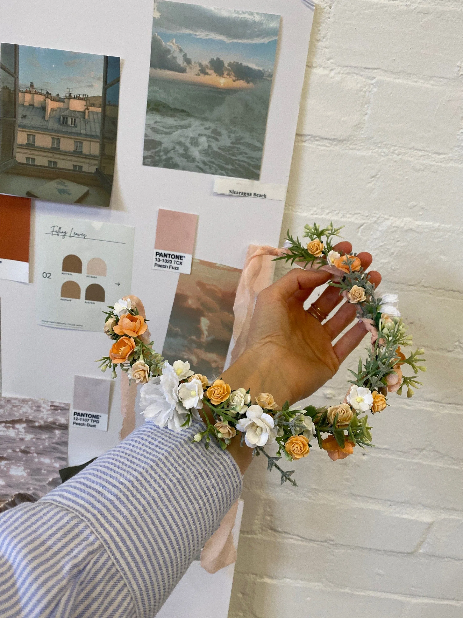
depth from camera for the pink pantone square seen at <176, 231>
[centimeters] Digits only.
58.9
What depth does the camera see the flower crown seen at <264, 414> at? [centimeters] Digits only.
46.1
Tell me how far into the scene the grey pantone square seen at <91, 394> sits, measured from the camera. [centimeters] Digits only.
63.9
